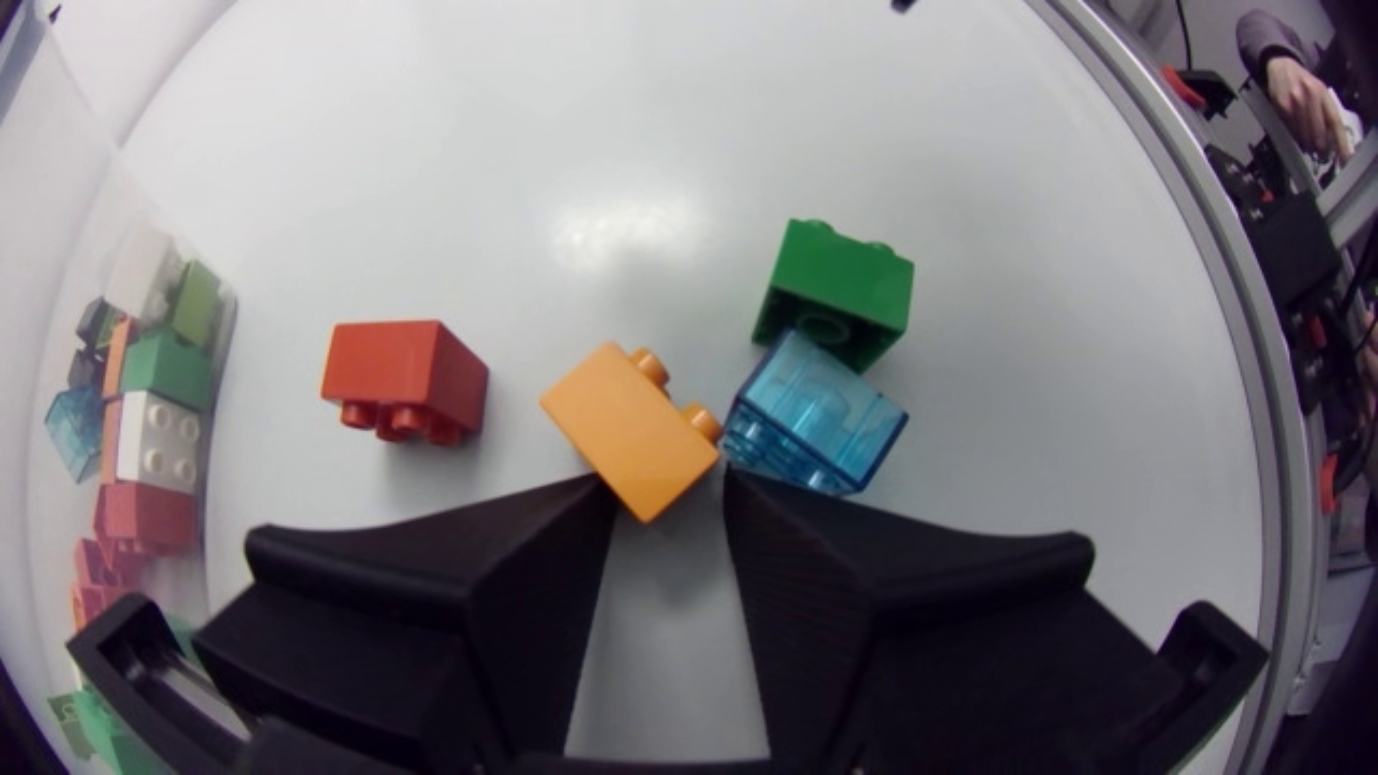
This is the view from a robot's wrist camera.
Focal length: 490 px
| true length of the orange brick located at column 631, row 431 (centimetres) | 3.2 |
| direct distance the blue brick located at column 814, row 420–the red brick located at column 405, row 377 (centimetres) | 8.5 |
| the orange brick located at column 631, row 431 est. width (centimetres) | 2.0 |
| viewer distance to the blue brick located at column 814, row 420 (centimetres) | 9.1 |
